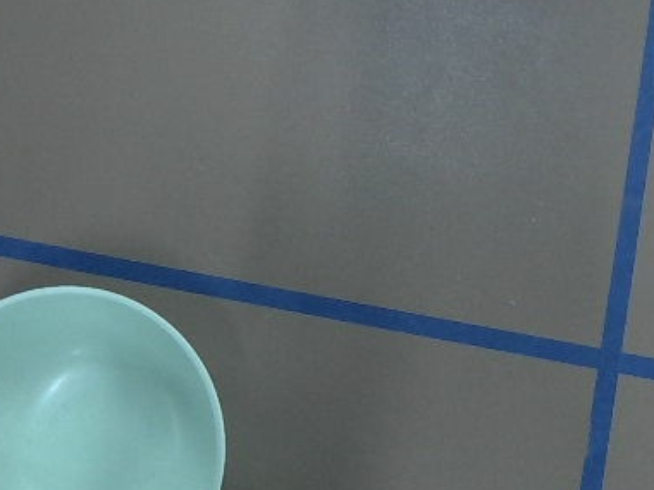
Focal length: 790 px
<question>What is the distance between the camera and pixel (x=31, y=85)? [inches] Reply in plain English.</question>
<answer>Pixel (x=31, y=85) sits 16.4 inches from the camera.</answer>
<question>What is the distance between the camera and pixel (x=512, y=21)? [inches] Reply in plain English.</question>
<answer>Pixel (x=512, y=21) sits 16.1 inches from the camera.</answer>
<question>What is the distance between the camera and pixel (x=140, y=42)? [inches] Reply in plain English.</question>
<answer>Pixel (x=140, y=42) sits 16.4 inches from the camera.</answer>
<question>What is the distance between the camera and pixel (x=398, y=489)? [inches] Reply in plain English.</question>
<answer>Pixel (x=398, y=489) sits 14.5 inches from the camera.</answer>
